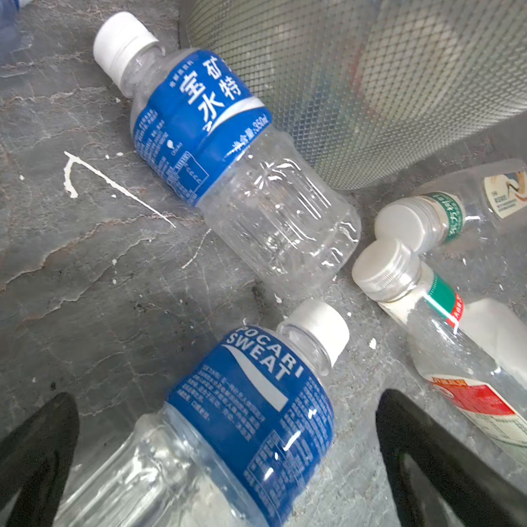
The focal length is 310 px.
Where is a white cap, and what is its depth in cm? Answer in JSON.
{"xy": [123, 37], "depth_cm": 15.2}
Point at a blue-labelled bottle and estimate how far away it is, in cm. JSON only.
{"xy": [233, 167], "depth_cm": 14.5}
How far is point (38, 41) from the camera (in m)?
0.179
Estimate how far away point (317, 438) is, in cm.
12.0
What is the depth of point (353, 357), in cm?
21.4
